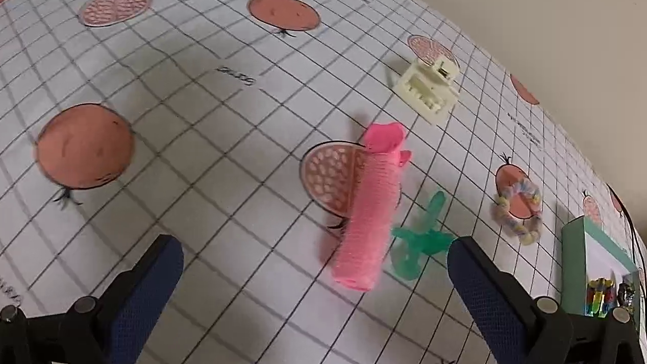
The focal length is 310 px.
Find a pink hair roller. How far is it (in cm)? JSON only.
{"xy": [361, 252], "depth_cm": 15.5}
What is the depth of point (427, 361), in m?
0.154
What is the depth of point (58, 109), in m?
0.161
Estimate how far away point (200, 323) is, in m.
0.133
